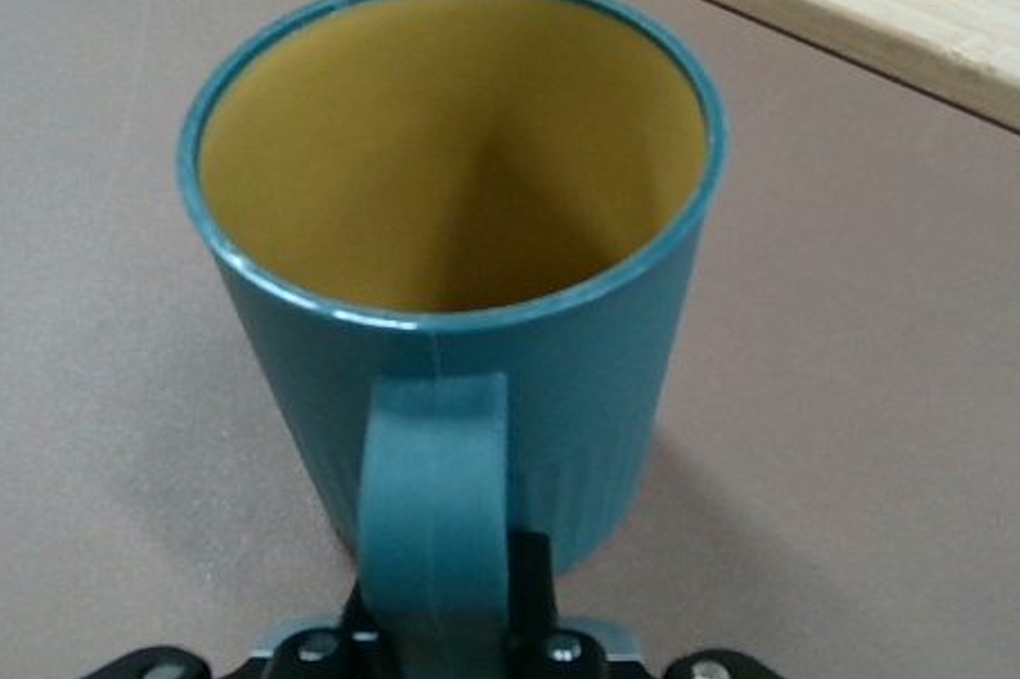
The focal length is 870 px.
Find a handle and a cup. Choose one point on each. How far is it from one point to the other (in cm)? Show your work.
Handle: at (433, 453), depth ≈ 10.9 cm
Cup: at (449, 178), depth ≈ 18.0 cm
Gap in the image plane ≈ 4.4 cm
Depth gap = 18.0 - 10.9 = 7.1 cm
Straight-line distance = √(gap in the image plane² + depth gap²) = √(4.4² + 7.1²) = 8.4 cm
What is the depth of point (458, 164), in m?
0.178
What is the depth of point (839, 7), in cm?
30.9
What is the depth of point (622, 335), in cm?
12.3
